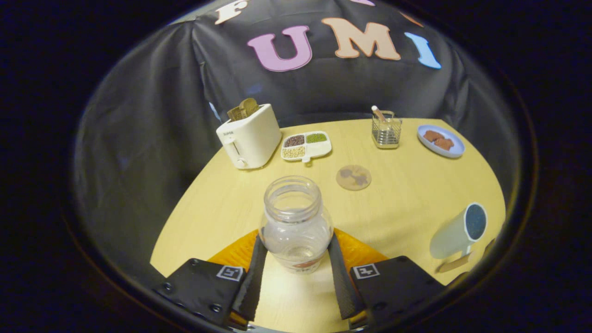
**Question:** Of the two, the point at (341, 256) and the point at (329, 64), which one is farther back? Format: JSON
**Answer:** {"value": "point at (329, 64)"}

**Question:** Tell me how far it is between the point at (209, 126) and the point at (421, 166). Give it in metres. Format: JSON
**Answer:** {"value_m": 0.904}

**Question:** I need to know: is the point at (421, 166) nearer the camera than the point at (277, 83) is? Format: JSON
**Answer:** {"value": true}

